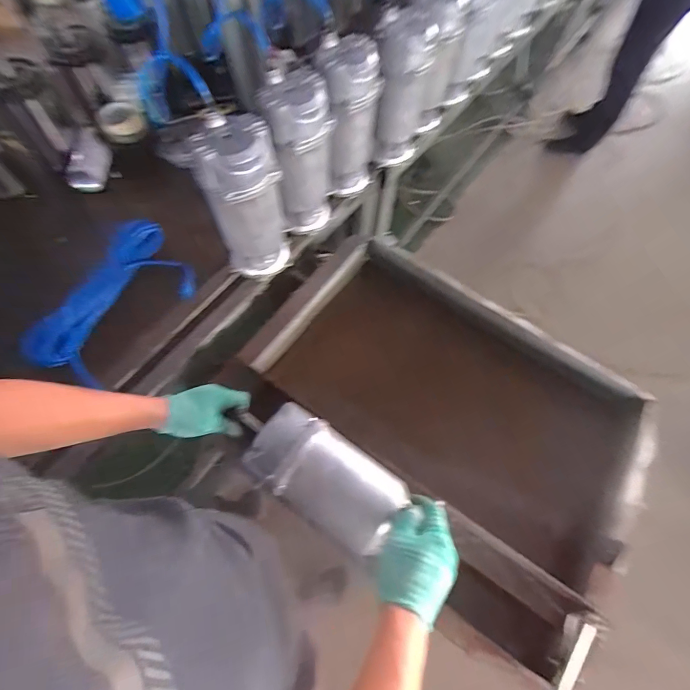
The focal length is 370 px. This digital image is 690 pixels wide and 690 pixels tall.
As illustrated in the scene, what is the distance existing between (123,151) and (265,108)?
1.728 ft

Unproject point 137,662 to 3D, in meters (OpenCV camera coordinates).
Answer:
(-0.113, 0.173, 0.204)

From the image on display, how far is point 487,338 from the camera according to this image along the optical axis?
1116 mm

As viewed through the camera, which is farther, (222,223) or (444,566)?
(222,223)

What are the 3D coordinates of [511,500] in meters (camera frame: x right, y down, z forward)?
(0.541, 0.504, 1.213)

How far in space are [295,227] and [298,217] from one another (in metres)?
0.027

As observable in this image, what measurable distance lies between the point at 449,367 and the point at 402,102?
74.1 centimetres

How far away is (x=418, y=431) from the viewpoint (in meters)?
1.305

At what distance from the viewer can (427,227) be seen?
2.138 meters

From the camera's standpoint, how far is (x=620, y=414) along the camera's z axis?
1.055m

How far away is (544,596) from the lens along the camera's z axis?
0.599 meters

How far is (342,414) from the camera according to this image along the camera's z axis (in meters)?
1.289

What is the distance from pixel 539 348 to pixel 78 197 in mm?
1260

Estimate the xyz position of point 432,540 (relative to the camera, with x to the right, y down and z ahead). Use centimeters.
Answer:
(10.2, 22.9, 43.7)

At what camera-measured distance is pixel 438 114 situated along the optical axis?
109.5 centimetres

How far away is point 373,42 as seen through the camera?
74.1cm

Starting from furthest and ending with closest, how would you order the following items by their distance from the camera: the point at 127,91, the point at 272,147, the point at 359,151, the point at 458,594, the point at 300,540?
1. the point at 300,540
2. the point at 127,91
3. the point at 359,151
4. the point at 458,594
5. the point at 272,147

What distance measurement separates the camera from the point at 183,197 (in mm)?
1047

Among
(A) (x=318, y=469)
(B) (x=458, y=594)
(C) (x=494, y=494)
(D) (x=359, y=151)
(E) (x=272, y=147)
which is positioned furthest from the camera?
(C) (x=494, y=494)

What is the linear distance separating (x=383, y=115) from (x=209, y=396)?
709mm

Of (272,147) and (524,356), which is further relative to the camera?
(524,356)

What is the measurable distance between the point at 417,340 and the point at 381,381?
0.616ft

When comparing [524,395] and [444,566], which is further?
[524,395]
